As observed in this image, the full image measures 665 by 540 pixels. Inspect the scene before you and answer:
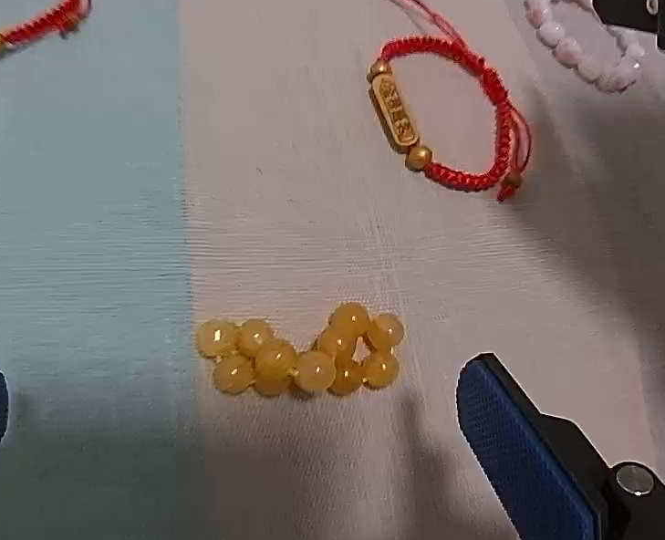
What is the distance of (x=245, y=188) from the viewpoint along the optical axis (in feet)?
0.546

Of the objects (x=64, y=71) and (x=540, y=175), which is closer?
(x=64, y=71)

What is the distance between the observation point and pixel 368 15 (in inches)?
8.27

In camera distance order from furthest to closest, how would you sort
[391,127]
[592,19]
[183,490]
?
[592,19]
[391,127]
[183,490]

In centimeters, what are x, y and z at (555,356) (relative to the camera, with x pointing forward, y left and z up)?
(17.1, -7.3, -2.9)

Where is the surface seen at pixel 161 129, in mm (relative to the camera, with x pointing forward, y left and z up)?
(168, 54, 45)

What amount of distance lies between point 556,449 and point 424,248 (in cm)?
9.7

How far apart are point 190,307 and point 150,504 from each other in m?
0.054

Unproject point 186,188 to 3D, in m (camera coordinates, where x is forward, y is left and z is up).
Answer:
(0.162, 0.043, 0.024)

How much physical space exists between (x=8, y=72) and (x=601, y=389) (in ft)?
0.759

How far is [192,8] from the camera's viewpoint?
193mm

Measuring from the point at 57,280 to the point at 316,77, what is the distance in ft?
0.368

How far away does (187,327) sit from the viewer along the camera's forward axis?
147 mm

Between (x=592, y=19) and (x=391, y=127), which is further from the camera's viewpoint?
(x=592, y=19)

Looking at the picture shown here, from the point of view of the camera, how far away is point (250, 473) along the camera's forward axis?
13.7 cm

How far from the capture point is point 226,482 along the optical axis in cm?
13.5

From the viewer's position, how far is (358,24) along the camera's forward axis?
0.206 metres

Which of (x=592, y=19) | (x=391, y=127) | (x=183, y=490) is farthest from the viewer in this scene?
(x=592, y=19)

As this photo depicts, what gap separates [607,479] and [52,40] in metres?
0.209

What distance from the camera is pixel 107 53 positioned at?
0.576 ft

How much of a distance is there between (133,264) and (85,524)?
7.3 cm

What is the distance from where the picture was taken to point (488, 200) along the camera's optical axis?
0.187 m

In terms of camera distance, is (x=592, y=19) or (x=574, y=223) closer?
(x=574, y=223)
